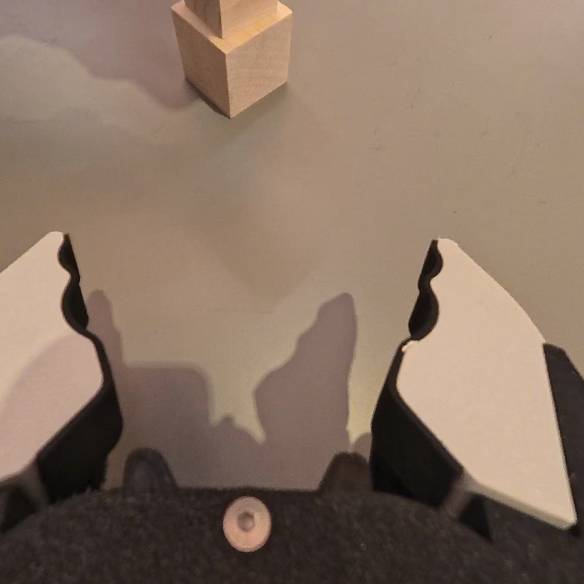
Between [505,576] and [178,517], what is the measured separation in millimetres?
39

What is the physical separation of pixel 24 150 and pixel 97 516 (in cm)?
25.6

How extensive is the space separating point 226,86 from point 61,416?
0.212 meters

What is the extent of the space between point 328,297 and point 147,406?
4.20 inches

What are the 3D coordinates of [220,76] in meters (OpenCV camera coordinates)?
(-0.043, -0.128, 0.215)

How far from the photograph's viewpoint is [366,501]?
5.6 centimetres

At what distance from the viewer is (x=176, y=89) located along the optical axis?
0.813 ft

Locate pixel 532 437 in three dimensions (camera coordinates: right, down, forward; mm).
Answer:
(39, 23, 72)

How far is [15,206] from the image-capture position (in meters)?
0.212

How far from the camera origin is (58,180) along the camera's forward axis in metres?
0.220

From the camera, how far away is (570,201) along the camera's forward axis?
0.802 feet

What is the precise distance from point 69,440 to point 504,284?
0.222m

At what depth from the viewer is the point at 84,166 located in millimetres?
224

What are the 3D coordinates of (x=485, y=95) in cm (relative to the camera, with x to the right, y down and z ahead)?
(12.8, -13.4, 26.6)

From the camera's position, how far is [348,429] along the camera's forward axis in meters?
0.195

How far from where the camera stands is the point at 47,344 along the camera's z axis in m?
0.075

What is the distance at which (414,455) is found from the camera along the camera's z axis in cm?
7.2
